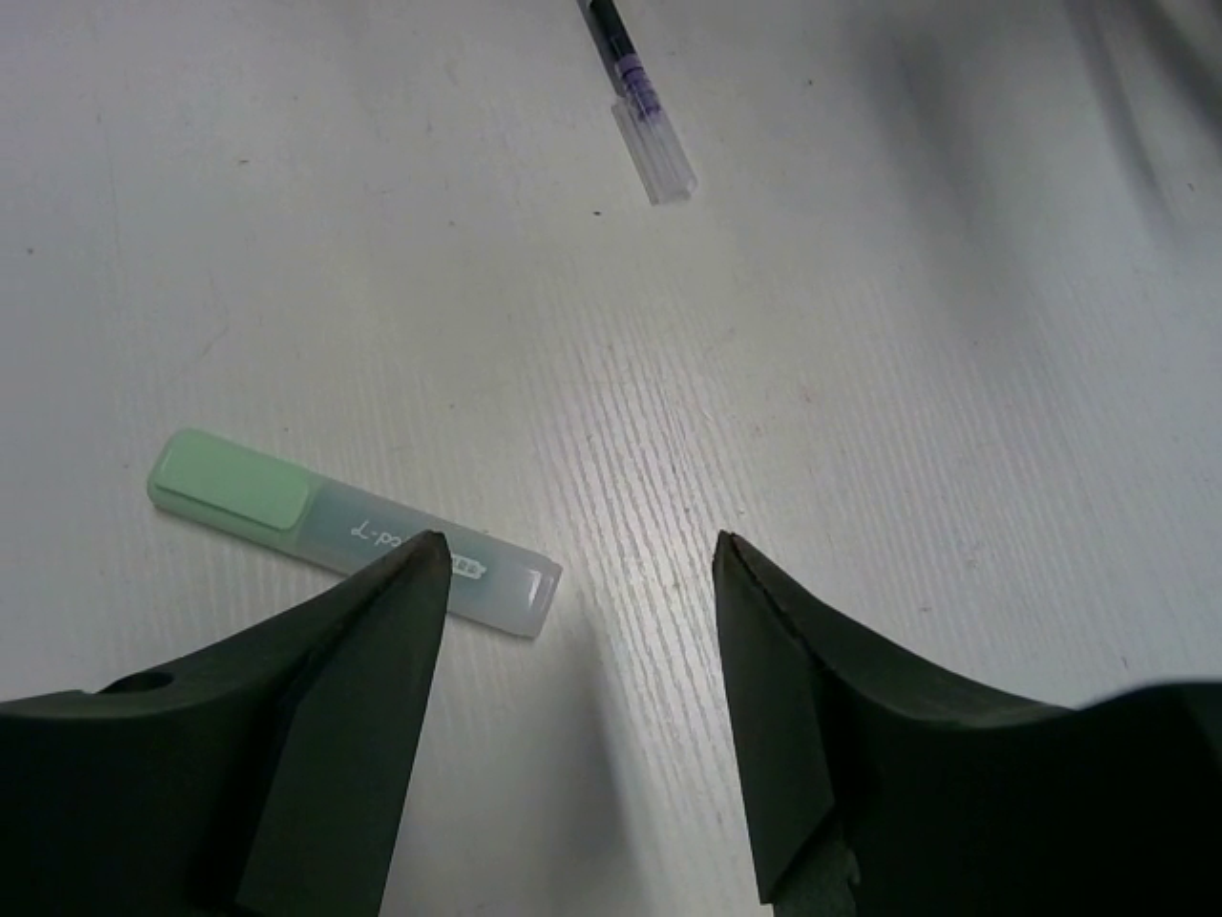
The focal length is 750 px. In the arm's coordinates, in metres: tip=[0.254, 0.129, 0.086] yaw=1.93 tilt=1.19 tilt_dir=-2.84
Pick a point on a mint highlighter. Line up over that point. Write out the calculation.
Mint highlighter: pixel (214, 482)
Where the gripper would land: (555, 597)
Offset right in the image: about -0.093 m
Offset up in the image: about 0.028 m
Image right, in the arm's axes = (cos(yaw), sin(yaw)) = (cos(1.93), sin(1.93)) = (-0.352, 0.936)
Image up, in the arm's axes = (-sin(yaw), cos(yaw)) = (-0.936, -0.352)
Move = offset right * image right + offset up * image up = -0.093 * (-0.352, 0.936) + 0.028 * (-0.936, -0.352) = (0.007, -0.097) m
New position = tip + move = (0.254, 0.129) + (0.007, -0.097) = (0.261, 0.032) m
Length of the move = sqrt(0.007^2 + (-0.097)^2) = 0.097 m
Lined up before moving (within 0.02 m)? 0.097 >= 0.02, so no
